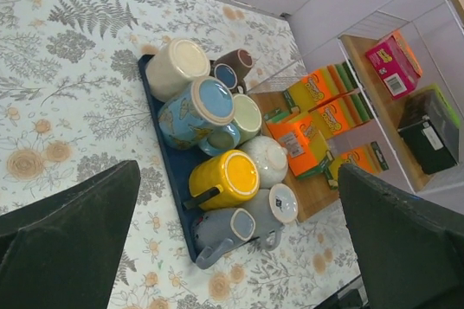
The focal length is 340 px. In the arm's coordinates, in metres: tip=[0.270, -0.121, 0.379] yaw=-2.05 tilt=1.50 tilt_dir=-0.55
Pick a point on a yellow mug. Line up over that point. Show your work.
Yellow mug: pixel (225, 181)
Spot straight below the gripper: (31, 279)
Offset right in the picture ≈ 0.197 m
Offset up in the picture ≈ 0.148 m
Picture right, in the arm's axes = (cos(yaw), sin(yaw)) = (cos(-2.05), sin(-2.05)) = (-0.461, -0.887)
Picture up, in the arm's axes = (-sin(yaw), cos(yaw)) = (0.887, -0.461)
Move = offset right * picture right + offset up * picture up = 0.197 * (-0.461, -0.887) + 0.148 * (0.887, -0.461) = (0.040, -0.243) m
New position = tip + move = (0.270, -0.121) + (0.040, -0.243) = (0.310, -0.364) m
Distance to move = sqrt(0.040^2 + (-0.243)^2) = 0.246 m
Lined up before moving (within 0.02 m)? 0.246 >= 0.02, so no
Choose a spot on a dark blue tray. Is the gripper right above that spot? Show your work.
Dark blue tray: pixel (181, 163)
Spot straight below the gripper: (31, 279)
Offset right in the picture ≈ 0.165 m
Offset up in the picture ≈ 0.198 m
Picture right, in the arm's axes = (cos(yaw), sin(yaw)) = (cos(-2.05), sin(-2.05)) = (-0.461, -0.887)
Picture up, in the arm's axes = (-sin(yaw), cos(yaw)) = (0.887, -0.461)
Move = offset right * picture right + offset up * picture up = 0.165 * (-0.461, -0.887) + 0.198 * (0.887, -0.461) = (0.100, -0.238) m
New position = tip + move = (0.270, -0.121) + (0.100, -0.238) = (0.370, -0.359) m
Distance to move = sqrt(0.100^2 + (-0.238)^2) = 0.258 m
Lined up (within 0.02 m)? 0.258 >= 0.02, so no
